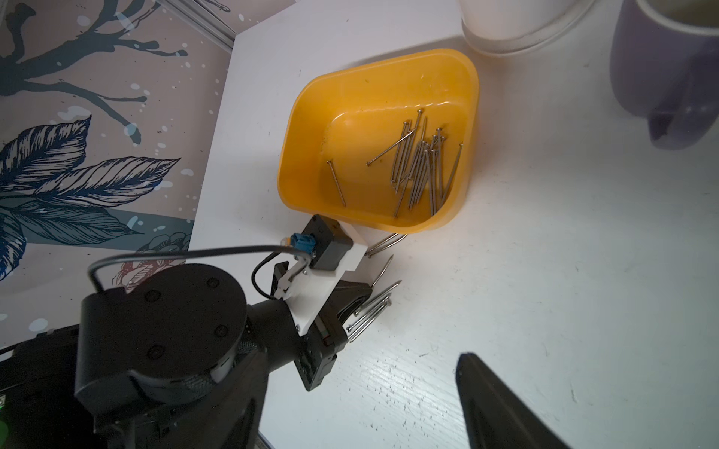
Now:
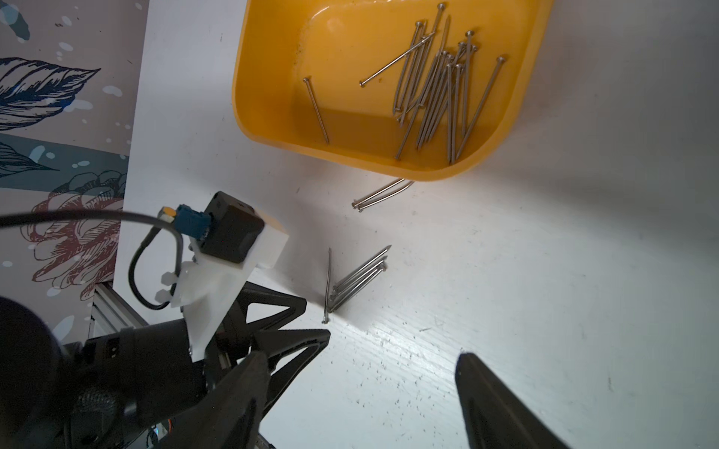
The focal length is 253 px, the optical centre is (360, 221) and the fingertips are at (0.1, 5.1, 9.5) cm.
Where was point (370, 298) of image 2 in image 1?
[379, 330]
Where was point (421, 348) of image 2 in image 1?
[422, 372]
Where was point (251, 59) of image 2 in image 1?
[291, 152]
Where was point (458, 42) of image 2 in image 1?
[432, 135]
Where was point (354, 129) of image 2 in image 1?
[363, 196]
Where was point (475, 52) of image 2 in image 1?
[444, 141]
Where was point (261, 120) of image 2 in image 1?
[296, 192]
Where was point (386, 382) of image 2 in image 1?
[394, 405]
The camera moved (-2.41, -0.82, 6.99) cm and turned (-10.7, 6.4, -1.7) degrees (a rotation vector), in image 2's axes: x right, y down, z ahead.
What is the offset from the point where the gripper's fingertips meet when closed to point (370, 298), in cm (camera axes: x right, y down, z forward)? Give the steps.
In image 1: (379, 330)
Lens distortion: small
Corrected for the turn = (379, 330) rotated by (10.7, -6.4, 1.7) degrees = (348, 278)
Shift in x = 348 - 370 = -22 px
Pixels from centre = 348 - 360 = -12 px
Depth = (focal length * move right - pixels from centre * move ahead) / shift = (253 * (-2.41) - (-12) * 6.99) / (-22) = (-609.73 - (-83.88)) / (-22) = -525.85 / (-22) = 23.9 cm
Right of the camera ≈ 1.0 cm
Down from the camera ≈ 6.8 cm
Offset = (right, down, depth) - fingertips = (1.0, 6.8, 23.9) - (0.1, 5.1, 9.5) = (0.9, 1.7, 14.4) cm
Is that point where the fingertips would close? no
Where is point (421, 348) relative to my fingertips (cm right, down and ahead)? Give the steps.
In image 1: (422, 372)
Lens distortion: small
Corrected for the turn = (422, 372) rotated by (10.7, -6.4, 1.7) degrees = (385, 313)
Shift in x = 385 - 421 = -36 px
Pixels from centre = 385 - 360 = 25 px
Depth = (focal length * move right - pixels from centre * move ahead) / shift = (253 * (-2.41) - 25 * 6.99) / (-36) = (-609.73 - 174.75) / (-36) = -784.48 / (-36) = 21.8 cm
Right of the camera ≈ 5.3 cm
Down from the camera ≈ 10.2 cm
Offset = (right, down, depth) - fingertips = (5.3, 10.2, 21.8) - (0.1, 5.1, 9.5) = (5.2, 5.1, 12.3) cm
Is that point where the fingertips would close? no
